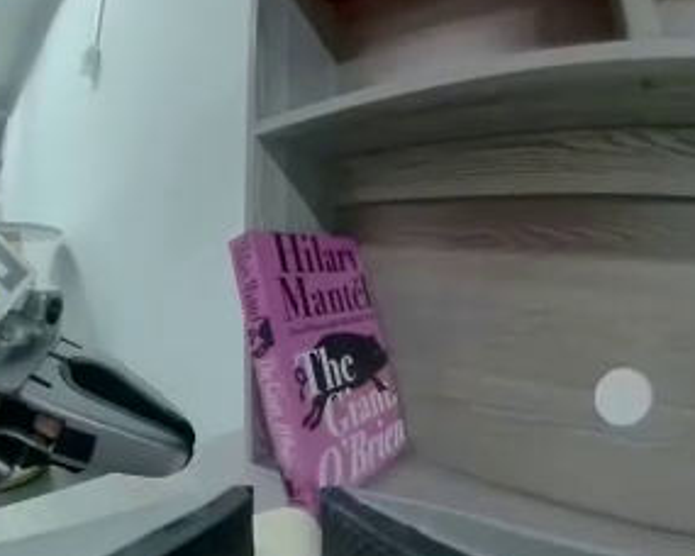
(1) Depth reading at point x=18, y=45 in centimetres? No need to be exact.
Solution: 227cm
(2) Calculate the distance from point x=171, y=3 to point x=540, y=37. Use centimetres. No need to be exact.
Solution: 84cm
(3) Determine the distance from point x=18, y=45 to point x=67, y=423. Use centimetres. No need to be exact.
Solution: 418cm
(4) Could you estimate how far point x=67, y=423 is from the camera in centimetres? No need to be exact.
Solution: 14cm
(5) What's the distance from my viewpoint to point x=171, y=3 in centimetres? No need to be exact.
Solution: 72cm
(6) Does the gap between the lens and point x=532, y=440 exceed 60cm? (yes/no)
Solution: no
